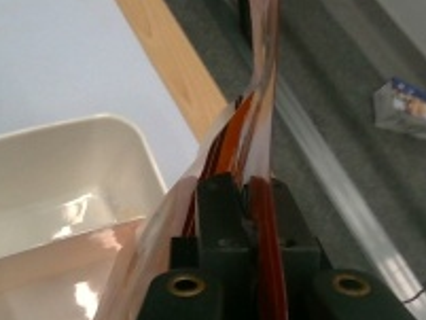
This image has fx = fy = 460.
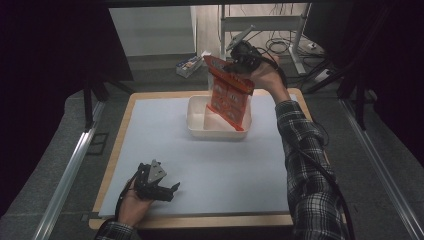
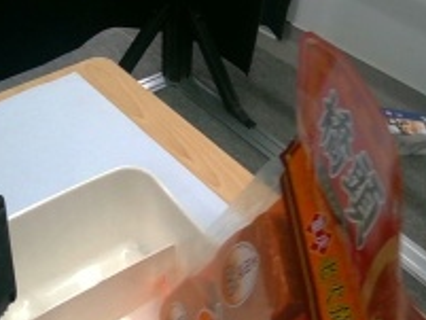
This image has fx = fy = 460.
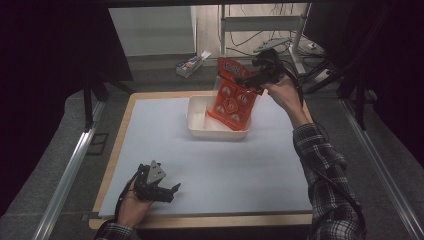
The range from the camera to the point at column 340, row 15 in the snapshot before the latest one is 1.78 m.
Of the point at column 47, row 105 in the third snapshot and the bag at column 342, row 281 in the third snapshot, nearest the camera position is the bag at column 342, row 281 in the third snapshot.
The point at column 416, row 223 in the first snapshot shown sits 1.35 m from the camera.
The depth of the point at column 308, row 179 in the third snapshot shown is 0.23 m.
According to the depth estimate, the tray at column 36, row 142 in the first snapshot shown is 0.29 m from the camera.
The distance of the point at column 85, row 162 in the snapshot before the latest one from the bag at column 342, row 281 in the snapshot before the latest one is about 0.34 m.
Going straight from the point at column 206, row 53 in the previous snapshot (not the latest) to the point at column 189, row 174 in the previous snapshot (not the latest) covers 1.12 m.
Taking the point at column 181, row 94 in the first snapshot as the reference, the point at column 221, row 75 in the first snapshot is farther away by 0.94 m.
